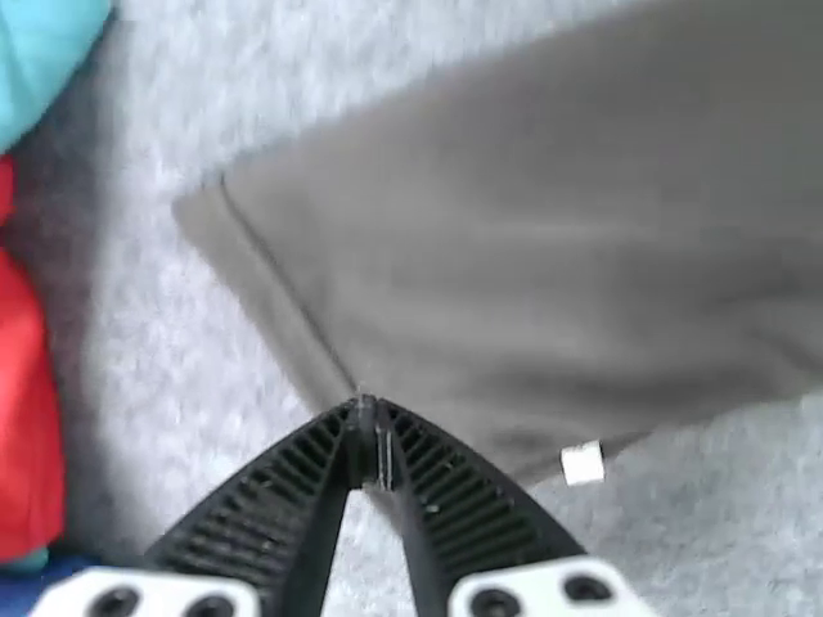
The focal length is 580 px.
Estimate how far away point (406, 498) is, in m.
0.10
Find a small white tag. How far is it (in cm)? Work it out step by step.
Pixel: (581, 464)
Edge pixels: (561, 467), (602, 460)
Apparent size = √((602 - 561)² + (467 - 460)²) = 42 px
True size ≈ 1.6 cm
Depth = focal length · true size / apparent size = 580 · 1.6 / 42 = 22.1 cm
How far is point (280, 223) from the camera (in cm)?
20.1
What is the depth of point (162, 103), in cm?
18.6
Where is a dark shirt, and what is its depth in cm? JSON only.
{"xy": [540, 233], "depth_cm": 20.0}
